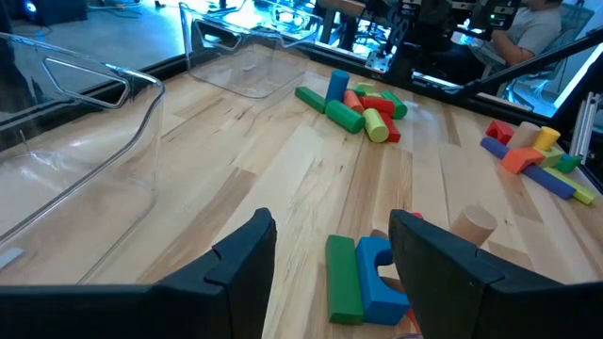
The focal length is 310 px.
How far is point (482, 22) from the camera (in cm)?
47.8
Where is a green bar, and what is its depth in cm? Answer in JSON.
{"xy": [346, 314], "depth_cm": 22.1}
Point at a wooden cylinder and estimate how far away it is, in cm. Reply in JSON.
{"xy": [474, 225], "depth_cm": 26.3}
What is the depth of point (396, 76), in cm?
70.3
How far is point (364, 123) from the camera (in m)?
0.482
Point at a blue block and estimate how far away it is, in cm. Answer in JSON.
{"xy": [386, 305], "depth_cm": 21.9}
